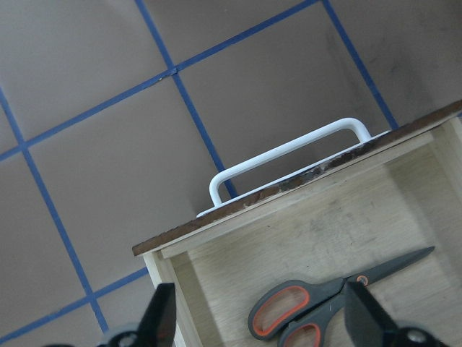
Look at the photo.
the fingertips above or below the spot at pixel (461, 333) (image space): above
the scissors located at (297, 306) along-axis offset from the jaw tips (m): 0.163
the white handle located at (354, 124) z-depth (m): 0.328
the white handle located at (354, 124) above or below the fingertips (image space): above
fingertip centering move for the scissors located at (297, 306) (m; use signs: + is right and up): [0.052, -0.091]
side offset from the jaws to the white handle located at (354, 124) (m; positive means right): 0.106
